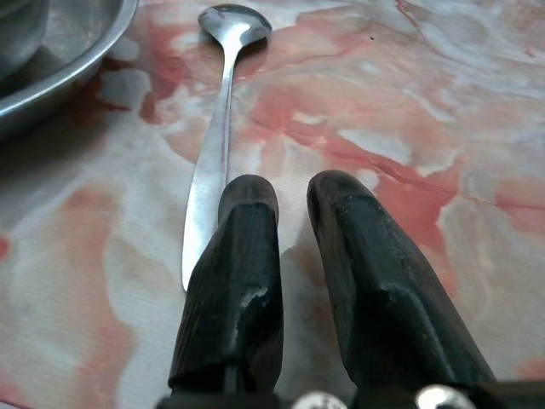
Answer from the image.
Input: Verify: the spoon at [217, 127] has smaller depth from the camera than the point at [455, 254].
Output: No
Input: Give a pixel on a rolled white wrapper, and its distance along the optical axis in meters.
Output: Rolled white wrapper not visible
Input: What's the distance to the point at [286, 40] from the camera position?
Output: 0.206 meters
